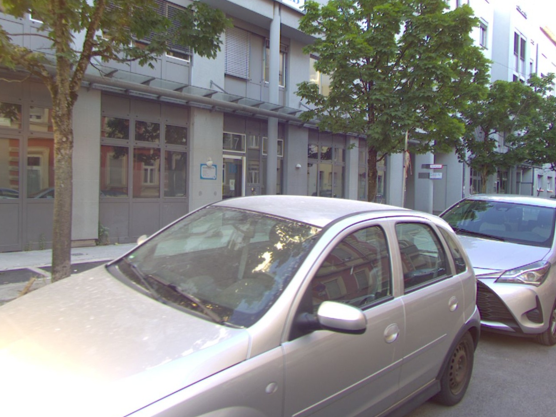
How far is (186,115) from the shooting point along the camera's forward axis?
11642 mm

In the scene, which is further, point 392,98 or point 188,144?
point 188,144

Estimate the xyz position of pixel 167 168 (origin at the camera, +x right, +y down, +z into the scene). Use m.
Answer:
(-2.90, -1.00, 11.34)

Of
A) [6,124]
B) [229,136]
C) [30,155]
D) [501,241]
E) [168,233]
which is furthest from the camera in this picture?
[30,155]

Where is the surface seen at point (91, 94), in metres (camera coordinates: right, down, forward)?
(-4.15, -2.44, 9.40)

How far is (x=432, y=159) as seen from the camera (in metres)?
24.6

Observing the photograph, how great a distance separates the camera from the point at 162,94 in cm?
966

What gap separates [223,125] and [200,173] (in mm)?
1565

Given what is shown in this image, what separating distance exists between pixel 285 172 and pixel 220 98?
458cm

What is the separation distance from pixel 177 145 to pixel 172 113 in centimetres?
81

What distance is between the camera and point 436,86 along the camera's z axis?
35.3ft

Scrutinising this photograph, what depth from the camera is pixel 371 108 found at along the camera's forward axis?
386 inches

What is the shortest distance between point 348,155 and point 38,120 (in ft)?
37.1

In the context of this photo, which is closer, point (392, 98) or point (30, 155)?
point (392, 98)

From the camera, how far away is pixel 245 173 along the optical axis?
13.5 m

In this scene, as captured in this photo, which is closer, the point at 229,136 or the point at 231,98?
the point at 231,98

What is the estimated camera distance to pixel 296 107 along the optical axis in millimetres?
15079

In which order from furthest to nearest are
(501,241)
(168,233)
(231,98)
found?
(231,98) → (501,241) → (168,233)

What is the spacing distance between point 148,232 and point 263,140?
36.3 ft

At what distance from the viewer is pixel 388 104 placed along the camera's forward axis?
10062 mm

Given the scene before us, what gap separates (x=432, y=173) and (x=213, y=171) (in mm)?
15736

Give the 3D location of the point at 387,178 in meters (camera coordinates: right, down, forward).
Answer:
(4.71, -1.29, 20.35)

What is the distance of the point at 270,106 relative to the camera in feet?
43.0
